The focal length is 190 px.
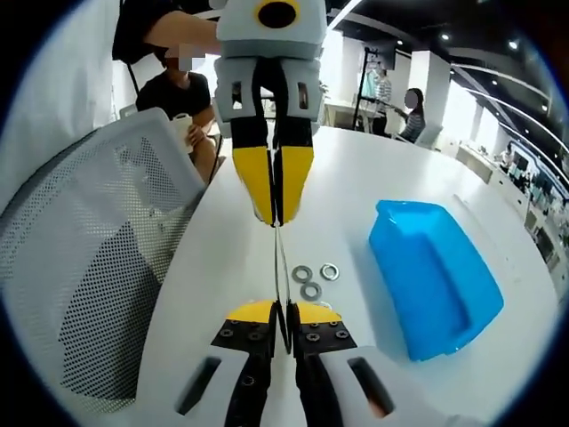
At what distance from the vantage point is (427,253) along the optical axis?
192 millimetres

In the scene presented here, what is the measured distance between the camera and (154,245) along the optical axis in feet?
0.595

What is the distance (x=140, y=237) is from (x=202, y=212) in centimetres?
9.2

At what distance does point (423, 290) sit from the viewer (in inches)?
4.22

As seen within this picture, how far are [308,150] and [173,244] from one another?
199 millimetres

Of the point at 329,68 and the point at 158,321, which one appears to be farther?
the point at 329,68

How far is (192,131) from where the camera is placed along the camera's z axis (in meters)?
0.593

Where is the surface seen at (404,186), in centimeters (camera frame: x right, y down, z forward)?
(25.0, -6.6, 33.4)

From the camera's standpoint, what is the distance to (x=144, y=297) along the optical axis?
144 mm

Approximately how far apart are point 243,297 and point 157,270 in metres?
0.114

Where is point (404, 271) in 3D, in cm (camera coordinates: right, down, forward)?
(10.4, 4.7, 13.6)

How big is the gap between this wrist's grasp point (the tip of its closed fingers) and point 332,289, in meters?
0.052

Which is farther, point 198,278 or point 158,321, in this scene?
point 198,278

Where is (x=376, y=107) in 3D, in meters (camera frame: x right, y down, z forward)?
(1.082, -1.319, 1.764)

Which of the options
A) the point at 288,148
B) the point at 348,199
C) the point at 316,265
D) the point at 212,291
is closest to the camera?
the point at 288,148

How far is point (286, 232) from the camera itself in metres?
0.215

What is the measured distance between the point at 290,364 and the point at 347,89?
14.247 feet

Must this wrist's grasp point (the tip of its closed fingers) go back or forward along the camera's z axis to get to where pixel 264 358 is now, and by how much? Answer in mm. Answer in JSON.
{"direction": "back", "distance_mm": 70}

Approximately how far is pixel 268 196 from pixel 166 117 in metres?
0.237

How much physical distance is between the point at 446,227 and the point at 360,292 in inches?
6.07

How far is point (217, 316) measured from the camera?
0.133 meters

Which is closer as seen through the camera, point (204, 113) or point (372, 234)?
point (372, 234)

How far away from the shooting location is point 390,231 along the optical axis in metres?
0.161

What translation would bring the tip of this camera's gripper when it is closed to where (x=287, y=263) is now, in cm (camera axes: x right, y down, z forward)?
(-0.2, -1.7, 5.6)

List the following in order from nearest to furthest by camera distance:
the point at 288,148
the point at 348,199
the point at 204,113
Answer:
the point at 288,148, the point at 348,199, the point at 204,113

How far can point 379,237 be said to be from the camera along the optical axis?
18.2 centimetres

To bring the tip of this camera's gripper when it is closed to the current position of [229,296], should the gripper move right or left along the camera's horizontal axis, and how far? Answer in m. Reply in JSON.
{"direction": "left", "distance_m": 0.053}
